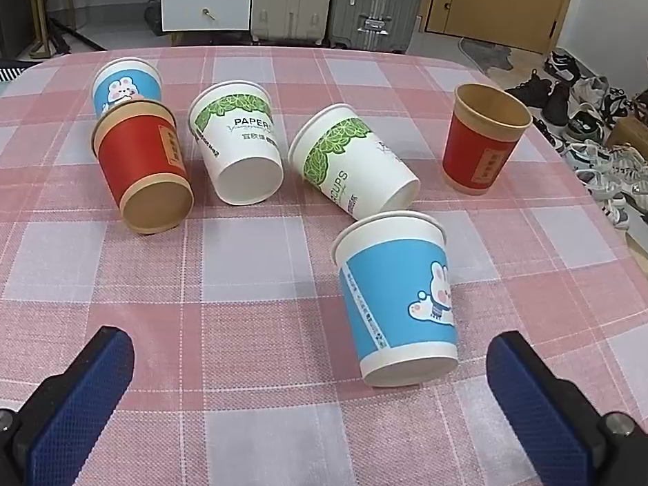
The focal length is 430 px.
Operator: Judging by the image, how wide do you think the blue bunny cup near column 400, row 304 is?
Robot: 6.0cm.
Operator: Estimate how far from the lens the pink checked table near column 252, row 452 is.
Robot: 19.9cm.
Operator: What distance is the red cup near column 145, row 169 from the camera at?
Robot: 27.3cm.
Operator: dist the blue bunny cup near column 400, row 304 to the pink checked table near column 252, row 452?
Robot: 11.3cm.
